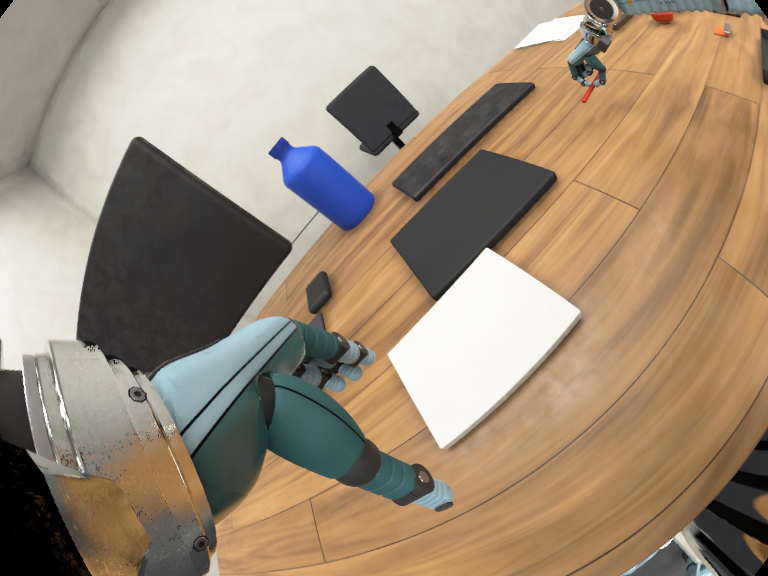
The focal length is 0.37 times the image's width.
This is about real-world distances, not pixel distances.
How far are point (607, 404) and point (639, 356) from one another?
6.6 cm

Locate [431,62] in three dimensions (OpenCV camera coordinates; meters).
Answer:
(0.504, -2.393, 2.307)

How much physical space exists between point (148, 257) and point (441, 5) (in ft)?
11.534

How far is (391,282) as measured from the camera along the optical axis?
1.998 ft

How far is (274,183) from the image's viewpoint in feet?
8.504

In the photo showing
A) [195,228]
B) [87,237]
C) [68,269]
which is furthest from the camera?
[87,237]

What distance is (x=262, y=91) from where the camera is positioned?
2049 millimetres

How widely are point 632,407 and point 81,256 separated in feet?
11.547

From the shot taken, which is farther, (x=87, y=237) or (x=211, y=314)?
(x=87, y=237)

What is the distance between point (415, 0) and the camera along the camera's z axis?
6.039ft

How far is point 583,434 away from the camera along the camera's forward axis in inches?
8.92

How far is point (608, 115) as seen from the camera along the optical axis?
0.375 m

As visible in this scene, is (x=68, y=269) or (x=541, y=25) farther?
(x=68, y=269)

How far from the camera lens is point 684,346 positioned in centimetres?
17.8

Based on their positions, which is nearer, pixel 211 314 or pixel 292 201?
pixel 211 314

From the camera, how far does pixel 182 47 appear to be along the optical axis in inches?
58.28

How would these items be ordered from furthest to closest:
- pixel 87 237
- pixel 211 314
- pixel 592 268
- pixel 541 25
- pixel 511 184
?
pixel 87 237
pixel 541 25
pixel 211 314
pixel 511 184
pixel 592 268

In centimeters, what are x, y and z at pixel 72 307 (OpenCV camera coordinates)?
(-255.3, 16.0, 129.2)

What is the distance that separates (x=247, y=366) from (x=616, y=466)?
13.42 inches

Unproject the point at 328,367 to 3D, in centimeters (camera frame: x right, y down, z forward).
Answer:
(-3.5, 5.0, 17.1)

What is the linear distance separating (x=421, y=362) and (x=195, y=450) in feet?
1.315

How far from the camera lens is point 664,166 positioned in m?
0.259

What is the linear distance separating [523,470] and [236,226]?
1.834 feet
